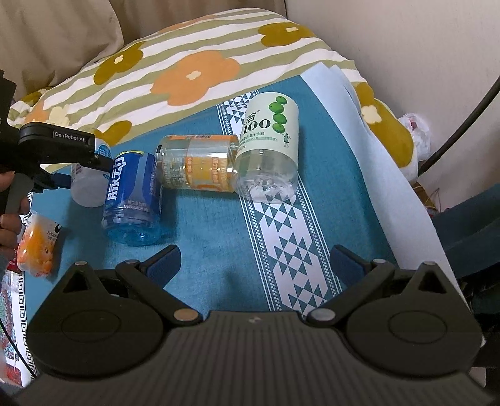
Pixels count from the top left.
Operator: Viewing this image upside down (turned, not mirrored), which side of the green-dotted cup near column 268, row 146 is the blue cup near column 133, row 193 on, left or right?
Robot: Right
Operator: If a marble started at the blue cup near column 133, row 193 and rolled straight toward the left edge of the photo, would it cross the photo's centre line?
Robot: No
